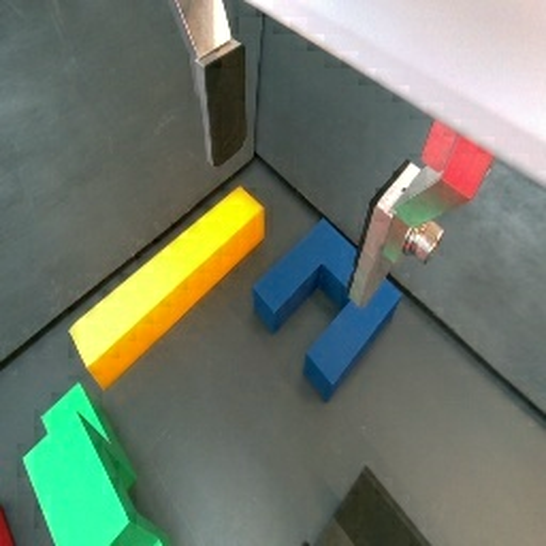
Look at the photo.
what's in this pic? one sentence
Several brightly coloured blocks lie on a dark grey surface bounded by grey walls, with metal gripper parts reaching in at the edges.
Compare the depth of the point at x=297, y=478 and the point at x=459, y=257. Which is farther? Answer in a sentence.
It's the point at x=459, y=257.
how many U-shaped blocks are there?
There is one U-shaped block.
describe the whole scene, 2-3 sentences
The view looks down into the corner of a dark grey bin or enclosure holding a long yellow bar, a blue U-shaped block and an angular green block, with a bit of something red at the left edge. Metal fingers with dark pads come in from the top and right, and the one on the right seems to reach over the blue block, with a red and green piece next to it. A pale panel cuts across the top right corner, and another dark piece shows at the bottom edge.
